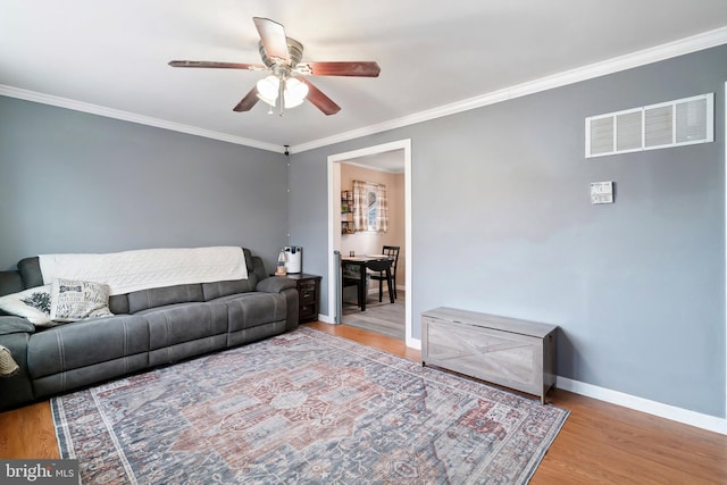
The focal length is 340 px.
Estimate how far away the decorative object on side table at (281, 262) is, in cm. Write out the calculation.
Edges: (282, 249), (282, 276)
Physical span: about 38.5 cm
Apparent span = 276 - 249 = 27 px
Depth = focal length * physical span / apparent span = 340 * 38.5 / 27 = 484.8 cm
